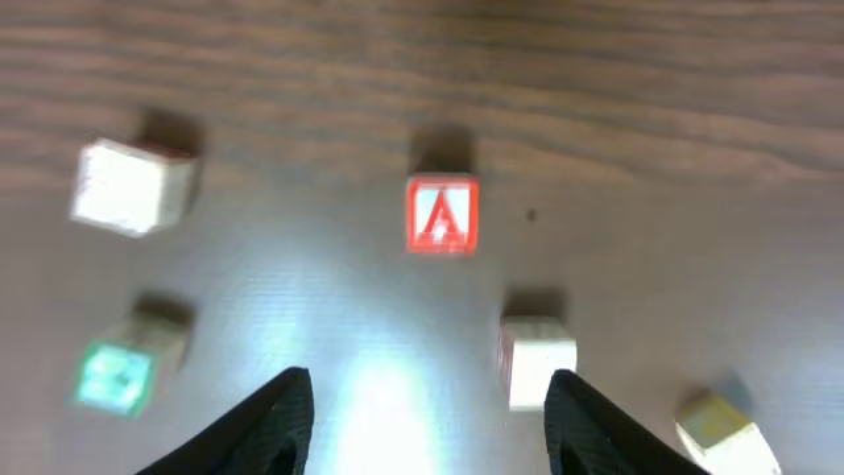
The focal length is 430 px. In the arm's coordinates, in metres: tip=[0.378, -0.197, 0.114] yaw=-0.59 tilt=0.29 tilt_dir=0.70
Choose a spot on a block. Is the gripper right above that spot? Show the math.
Block: pixel (442, 215)
Going straight down, the gripper lands at: (403, 262)
Offset right in the picture ≈ 0.015 m
Offset up in the picture ≈ 0.028 m
Picture right, in the arm's axes = (cos(yaw), sin(yaw)) = (cos(-0.59), sin(-0.59)) = (0.831, -0.556)
Picture up, in the arm's axes = (-sin(yaw), cos(yaw)) = (0.556, 0.831)
Move = offset right * picture right + offset up * picture up = 0.015 * (0.831, -0.556) + 0.028 * (0.556, 0.831) = (0.028, 0.015) m
Target = tip + move = (0.378, -0.197) + (0.028, 0.015) = (0.406, -0.182) m
Distance to move = sqrt(0.028^2 + 0.015^2) = 0.032 m
Lined up (within 0.02 m)? 0.032 >= 0.02, so no
